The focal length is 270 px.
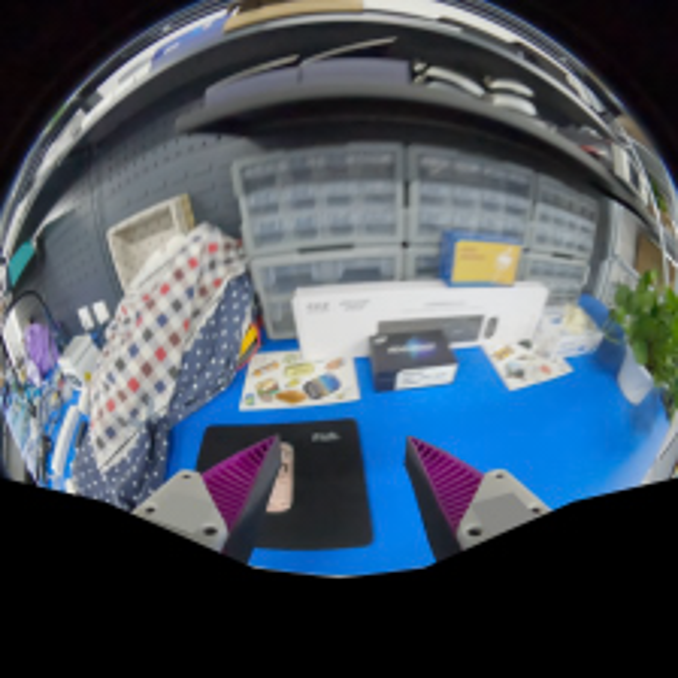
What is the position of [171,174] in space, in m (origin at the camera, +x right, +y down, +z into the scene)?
(-0.422, -0.411, 0.458)

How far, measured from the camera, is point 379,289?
0.454 metres

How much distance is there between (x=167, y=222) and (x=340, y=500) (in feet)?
2.322

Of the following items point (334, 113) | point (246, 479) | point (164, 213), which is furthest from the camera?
point (164, 213)

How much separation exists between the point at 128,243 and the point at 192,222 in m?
0.240

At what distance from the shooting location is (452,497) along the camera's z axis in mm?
86

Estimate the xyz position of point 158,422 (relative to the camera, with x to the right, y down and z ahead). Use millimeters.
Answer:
(-317, 148, 366)

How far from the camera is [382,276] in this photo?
493 mm

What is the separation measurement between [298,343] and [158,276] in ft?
1.082

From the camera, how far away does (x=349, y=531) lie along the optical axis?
263 millimetres

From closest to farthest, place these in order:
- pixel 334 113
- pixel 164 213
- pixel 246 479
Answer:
pixel 246 479, pixel 334 113, pixel 164 213

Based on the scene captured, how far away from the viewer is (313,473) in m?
0.335

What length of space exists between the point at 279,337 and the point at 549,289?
68.6cm

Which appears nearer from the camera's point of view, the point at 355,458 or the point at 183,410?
the point at 355,458

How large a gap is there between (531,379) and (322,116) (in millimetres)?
651

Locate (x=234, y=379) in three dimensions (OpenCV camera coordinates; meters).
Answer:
(-0.211, 0.084, 0.500)

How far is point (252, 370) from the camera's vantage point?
0.516 meters

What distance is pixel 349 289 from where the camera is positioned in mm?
460

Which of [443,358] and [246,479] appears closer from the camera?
[246,479]

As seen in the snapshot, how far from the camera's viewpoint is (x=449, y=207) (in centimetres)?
41.1

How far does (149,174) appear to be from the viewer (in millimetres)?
441

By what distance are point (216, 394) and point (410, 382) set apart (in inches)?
13.93

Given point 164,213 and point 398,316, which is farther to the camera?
point 164,213
